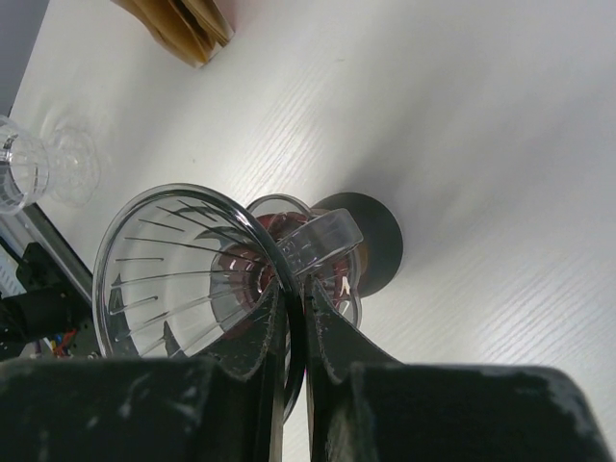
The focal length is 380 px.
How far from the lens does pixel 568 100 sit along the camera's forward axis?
252 millimetres

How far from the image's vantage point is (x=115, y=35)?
0.42m

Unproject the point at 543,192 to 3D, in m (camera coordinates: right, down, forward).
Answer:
(0.167, -0.029, 0.265)

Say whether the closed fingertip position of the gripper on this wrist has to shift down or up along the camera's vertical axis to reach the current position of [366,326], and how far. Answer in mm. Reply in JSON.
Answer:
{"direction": "down", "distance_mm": 62}

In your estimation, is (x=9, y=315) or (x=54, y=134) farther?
(x=54, y=134)

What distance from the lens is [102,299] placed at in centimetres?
16.6

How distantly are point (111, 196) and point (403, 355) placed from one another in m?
0.38

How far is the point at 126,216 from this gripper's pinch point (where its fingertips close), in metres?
0.08

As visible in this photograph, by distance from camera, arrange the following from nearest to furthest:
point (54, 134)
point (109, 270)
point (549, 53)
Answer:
point (109, 270)
point (549, 53)
point (54, 134)

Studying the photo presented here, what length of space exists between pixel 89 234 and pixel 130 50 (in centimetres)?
22.8

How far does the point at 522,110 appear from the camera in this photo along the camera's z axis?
0.868 ft

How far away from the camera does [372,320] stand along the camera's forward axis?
0.33 m

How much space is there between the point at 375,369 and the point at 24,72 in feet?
2.09

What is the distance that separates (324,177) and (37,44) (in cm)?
43.1

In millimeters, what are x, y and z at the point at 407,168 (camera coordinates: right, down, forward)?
(80, -52, 303)

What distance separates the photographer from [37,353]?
1.770ft

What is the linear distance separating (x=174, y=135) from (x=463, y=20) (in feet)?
0.95

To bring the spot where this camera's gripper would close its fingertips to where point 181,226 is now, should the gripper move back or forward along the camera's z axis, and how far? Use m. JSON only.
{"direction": "forward", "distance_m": 0.022}

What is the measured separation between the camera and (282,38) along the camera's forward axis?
33.5cm

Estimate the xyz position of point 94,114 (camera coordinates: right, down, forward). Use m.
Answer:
(-0.254, -0.143, 0.445)

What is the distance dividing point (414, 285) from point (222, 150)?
22.3 centimetres

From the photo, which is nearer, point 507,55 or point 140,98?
point 507,55

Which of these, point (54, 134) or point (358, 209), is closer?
point (358, 209)

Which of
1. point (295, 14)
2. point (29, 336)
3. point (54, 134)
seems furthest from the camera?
point (54, 134)

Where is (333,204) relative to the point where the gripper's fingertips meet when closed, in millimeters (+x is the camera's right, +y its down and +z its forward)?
(26, -46, 178)

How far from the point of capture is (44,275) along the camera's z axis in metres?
0.51

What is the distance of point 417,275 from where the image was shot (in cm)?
30.9
